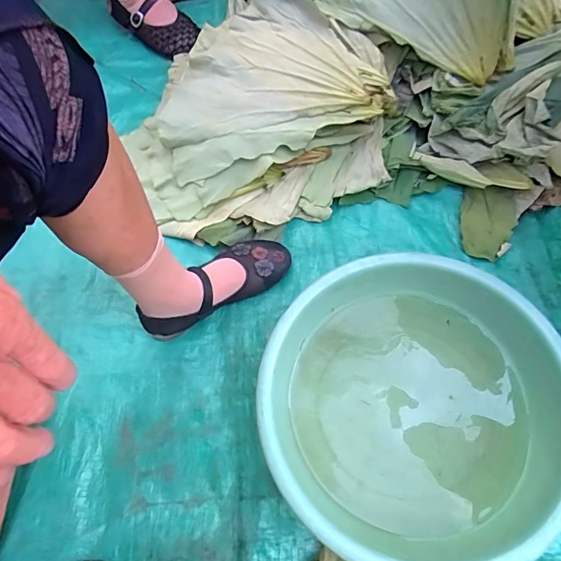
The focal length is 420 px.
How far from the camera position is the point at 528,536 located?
0.393 m

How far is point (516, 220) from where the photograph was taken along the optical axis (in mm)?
627

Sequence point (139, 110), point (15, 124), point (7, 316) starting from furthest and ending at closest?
1. point (139, 110)
2. point (15, 124)
3. point (7, 316)

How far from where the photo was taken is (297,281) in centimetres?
62.7

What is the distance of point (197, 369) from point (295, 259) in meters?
0.219

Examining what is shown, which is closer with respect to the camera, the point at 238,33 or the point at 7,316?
the point at 7,316

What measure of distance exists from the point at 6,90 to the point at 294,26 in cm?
59.7

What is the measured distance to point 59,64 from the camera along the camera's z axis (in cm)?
26.9

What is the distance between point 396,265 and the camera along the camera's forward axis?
0.523 m

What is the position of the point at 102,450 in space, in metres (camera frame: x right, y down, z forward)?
(-0.237, 0.227, 0.551)

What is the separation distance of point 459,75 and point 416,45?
8.4 cm

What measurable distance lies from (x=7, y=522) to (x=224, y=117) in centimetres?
64.0

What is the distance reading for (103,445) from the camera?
553 millimetres

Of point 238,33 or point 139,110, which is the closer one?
point 238,33

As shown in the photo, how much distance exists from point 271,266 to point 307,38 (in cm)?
39.3

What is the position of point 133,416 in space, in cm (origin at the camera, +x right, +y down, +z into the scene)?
(-20.1, 18.6, 56.7)

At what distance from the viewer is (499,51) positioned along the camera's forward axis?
661 millimetres

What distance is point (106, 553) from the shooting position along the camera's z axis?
0.503m

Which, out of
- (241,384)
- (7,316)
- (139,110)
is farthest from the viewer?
(139,110)

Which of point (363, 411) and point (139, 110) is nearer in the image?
point (363, 411)

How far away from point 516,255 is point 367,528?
43.2 centimetres

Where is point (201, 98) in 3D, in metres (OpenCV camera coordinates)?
(-0.131, -0.298, 0.697)

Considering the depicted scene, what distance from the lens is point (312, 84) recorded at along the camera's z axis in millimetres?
668
